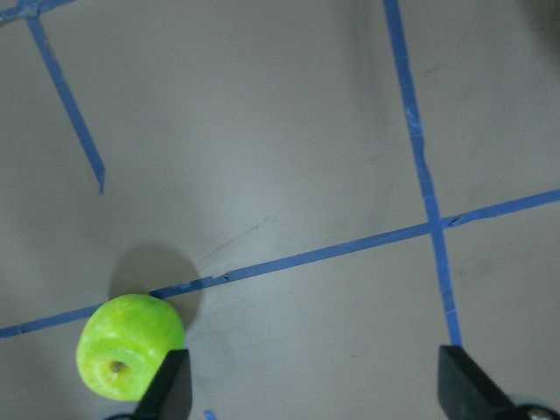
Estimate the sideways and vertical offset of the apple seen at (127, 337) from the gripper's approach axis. 125 millimeters left; 50 millimeters down
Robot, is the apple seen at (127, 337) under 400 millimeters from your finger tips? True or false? True
